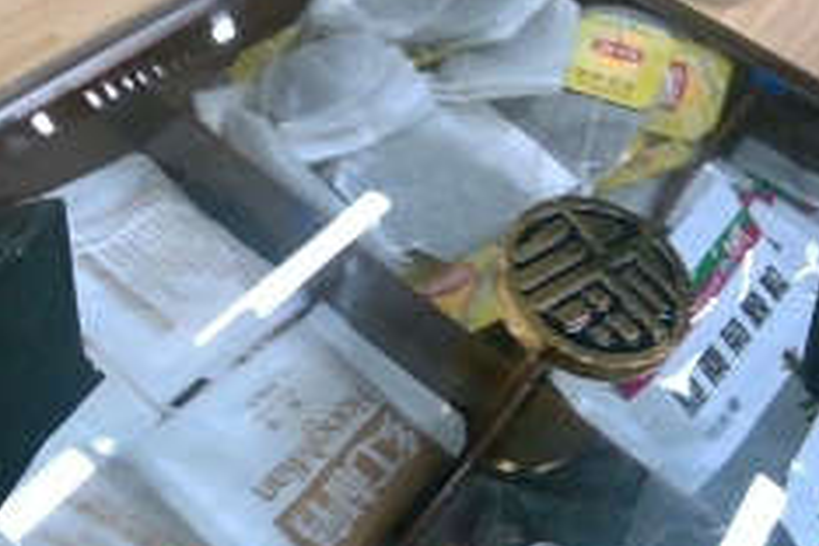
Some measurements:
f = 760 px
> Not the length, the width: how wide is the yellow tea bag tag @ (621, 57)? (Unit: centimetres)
2.5 cm
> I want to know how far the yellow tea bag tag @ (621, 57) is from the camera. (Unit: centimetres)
21.7 cm
